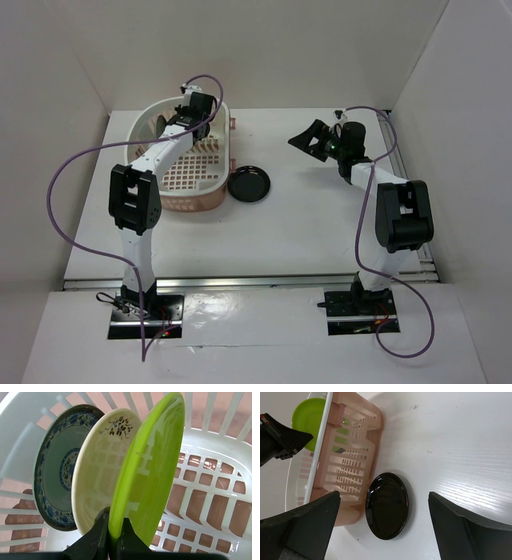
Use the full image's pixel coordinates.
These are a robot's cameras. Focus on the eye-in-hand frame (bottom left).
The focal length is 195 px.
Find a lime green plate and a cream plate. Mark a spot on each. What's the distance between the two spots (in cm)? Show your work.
Lime green plate: pixel (153, 467), depth ≈ 18.9 cm
Cream plate: pixel (99, 467), depth ≈ 19.8 cm
Offset in the image plane ≈ 5.4 cm
Depth offset = 19.8 - 18.9 = 0.9 cm
Distance = √(offset in the image plane² + depth offset²) = √(5.4² + 0.9²) = 5.5 cm
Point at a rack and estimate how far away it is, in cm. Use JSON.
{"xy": [242, 511], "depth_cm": 21.7}
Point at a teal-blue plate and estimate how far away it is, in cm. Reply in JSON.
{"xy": [57, 472], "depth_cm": 21.3}
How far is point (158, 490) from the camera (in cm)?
21.0
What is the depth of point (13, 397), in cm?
18.0
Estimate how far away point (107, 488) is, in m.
0.224
